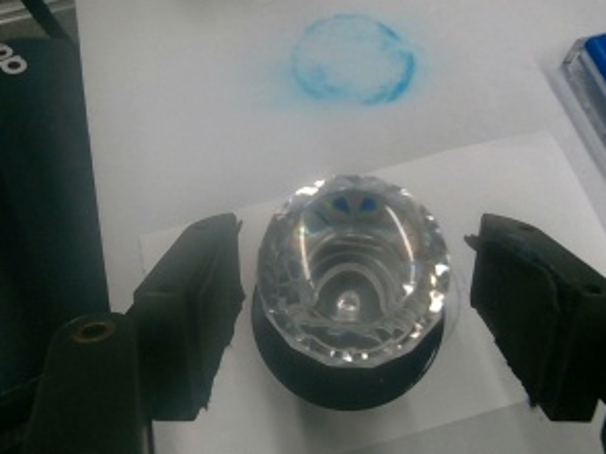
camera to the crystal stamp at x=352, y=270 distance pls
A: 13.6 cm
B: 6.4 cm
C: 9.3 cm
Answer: C
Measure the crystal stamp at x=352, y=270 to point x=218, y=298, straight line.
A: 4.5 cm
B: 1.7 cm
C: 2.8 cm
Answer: C
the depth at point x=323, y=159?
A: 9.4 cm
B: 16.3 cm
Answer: B
